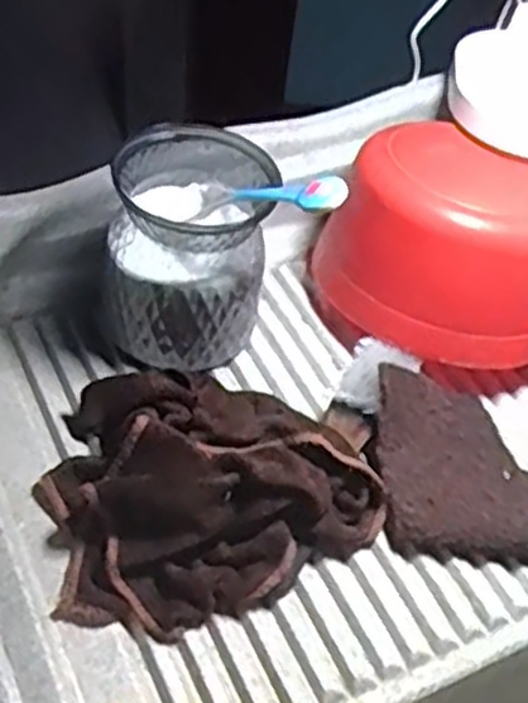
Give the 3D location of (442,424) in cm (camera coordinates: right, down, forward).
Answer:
(11.4, 4.6, 57.5)

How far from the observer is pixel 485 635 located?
50.0 cm

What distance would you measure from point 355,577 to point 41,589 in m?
0.174

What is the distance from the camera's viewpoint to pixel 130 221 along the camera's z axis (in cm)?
53.3

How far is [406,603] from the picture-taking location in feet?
1.664

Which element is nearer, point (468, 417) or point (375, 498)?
point (375, 498)

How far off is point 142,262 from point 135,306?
0.099ft

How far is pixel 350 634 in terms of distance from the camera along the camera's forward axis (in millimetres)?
487

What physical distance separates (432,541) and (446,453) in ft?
0.213

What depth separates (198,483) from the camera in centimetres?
47.6

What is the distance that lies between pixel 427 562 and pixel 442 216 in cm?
21.3

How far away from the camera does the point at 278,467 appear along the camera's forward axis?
48.7 cm

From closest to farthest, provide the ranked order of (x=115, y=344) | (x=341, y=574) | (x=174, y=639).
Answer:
(x=174, y=639)
(x=341, y=574)
(x=115, y=344)

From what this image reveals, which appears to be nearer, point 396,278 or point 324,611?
point 324,611

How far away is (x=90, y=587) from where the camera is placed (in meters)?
0.470

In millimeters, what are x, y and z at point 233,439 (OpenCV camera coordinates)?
(-18, 50, 507)

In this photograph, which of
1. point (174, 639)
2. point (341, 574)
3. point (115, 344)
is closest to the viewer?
point (174, 639)

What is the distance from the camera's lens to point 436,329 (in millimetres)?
585

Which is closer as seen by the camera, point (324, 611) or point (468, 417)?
point (324, 611)

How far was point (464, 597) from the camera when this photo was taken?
0.514 m

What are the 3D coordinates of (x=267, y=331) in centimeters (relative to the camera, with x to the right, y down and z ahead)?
(0.2, -1.4, 61.5)

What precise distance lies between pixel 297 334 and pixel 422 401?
0.110m

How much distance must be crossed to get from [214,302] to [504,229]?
0.629 ft
